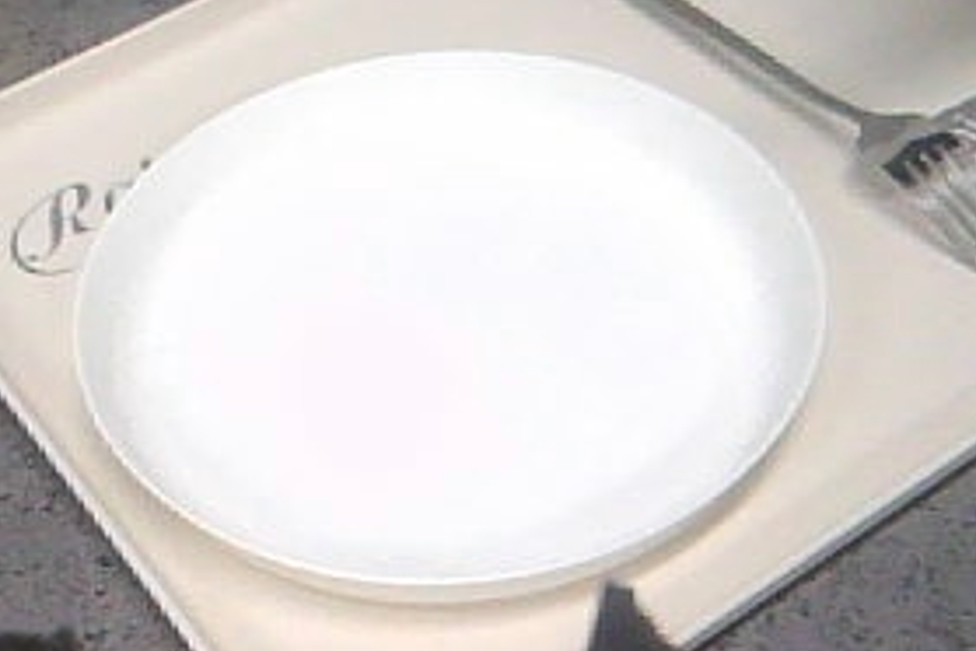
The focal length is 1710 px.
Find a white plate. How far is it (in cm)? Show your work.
Pixel: (453, 320)
Endpoints: (78, 327), (823, 327)
Span in the image = 823 − 78 = 745 px
Real span ≈ 18.1 cm
Distance from the camera = focal length × real span ÷ span in the image = 1710 × 18.1 ÷ 745 = 41.5 cm
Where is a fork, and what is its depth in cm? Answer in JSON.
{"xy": [928, 152], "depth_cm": 45.3}
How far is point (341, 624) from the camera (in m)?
0.379
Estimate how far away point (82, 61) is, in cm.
51.3
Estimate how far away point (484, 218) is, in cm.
45.8
